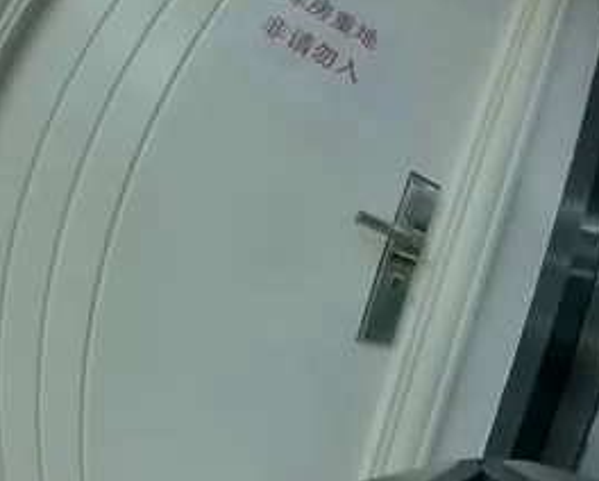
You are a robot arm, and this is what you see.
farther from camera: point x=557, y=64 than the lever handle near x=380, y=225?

Yes.

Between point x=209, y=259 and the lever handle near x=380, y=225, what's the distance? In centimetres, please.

26.7 centimeters.

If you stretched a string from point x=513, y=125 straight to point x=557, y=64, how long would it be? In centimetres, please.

27.3 centimeters.

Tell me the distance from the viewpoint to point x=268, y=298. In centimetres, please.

58.3 centimeters.

